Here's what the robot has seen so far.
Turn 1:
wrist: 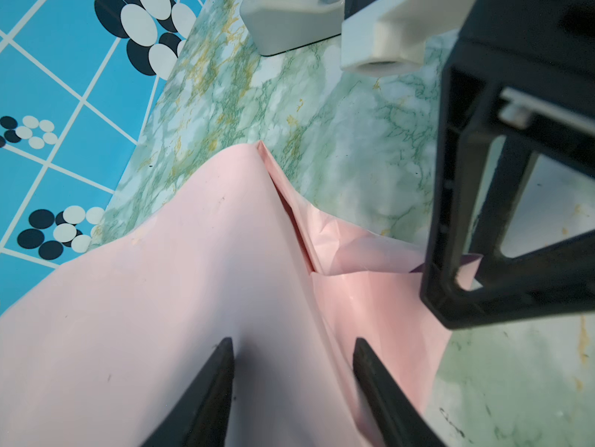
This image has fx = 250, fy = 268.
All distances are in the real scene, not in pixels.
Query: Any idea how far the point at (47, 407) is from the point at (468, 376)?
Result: 0.193 m
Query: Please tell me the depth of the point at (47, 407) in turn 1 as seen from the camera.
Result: 0.112 m
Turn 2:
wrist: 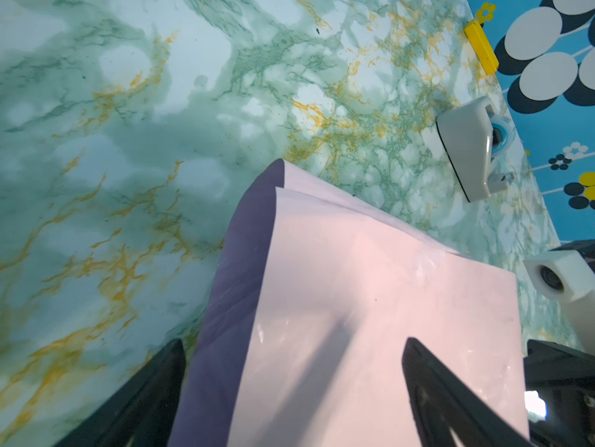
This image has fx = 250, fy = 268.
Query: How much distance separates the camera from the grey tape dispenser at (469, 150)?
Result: 0.316 m
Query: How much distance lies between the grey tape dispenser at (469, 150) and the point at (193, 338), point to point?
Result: 0.355 m
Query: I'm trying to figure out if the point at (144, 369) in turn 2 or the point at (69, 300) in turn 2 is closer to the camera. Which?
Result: the point at (144, 369) in turn 2
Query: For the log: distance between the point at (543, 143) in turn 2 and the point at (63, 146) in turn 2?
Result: 0.783 m
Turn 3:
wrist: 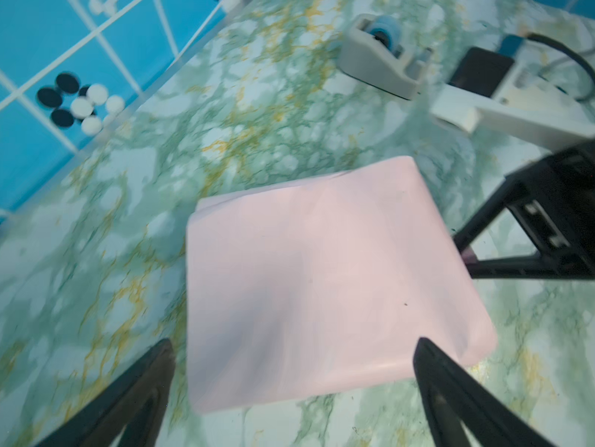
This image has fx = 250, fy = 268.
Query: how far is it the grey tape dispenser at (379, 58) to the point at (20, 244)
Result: 0.481 m
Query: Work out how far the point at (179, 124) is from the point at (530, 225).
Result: 0.376 m
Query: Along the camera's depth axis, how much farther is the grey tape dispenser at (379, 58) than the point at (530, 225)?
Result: 0.148 m
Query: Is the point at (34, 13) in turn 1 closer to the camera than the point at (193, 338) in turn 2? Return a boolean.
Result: false
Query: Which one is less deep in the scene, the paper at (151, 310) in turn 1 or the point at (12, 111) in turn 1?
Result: the paper at (151, 310) in turn 1
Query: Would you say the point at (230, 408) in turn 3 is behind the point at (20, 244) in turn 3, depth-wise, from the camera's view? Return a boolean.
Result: false
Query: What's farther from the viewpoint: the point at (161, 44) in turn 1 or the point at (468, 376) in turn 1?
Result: the point at (161, 44) in turn 1
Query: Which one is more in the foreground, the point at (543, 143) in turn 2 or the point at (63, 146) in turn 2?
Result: the point at (63, 146) in turn 2
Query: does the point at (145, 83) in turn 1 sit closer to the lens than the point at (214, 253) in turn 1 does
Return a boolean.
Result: false
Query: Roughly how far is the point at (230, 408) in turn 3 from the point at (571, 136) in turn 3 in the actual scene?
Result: 0.261 m
